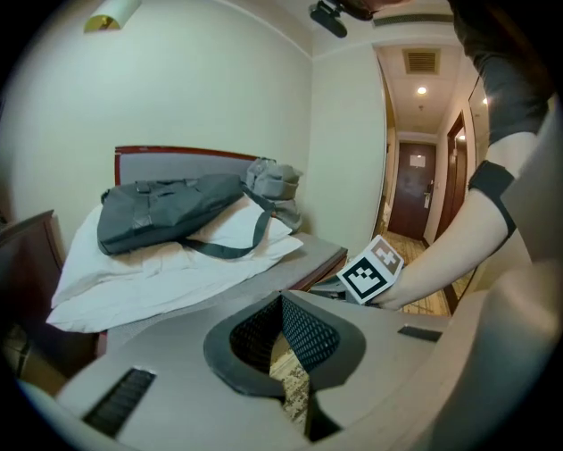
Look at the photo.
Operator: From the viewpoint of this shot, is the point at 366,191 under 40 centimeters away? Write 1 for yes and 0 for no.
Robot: 0
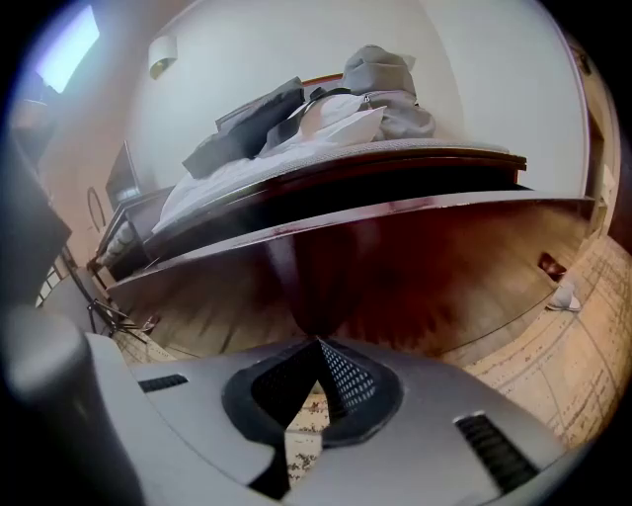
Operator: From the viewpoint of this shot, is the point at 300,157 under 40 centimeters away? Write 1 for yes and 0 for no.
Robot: 1
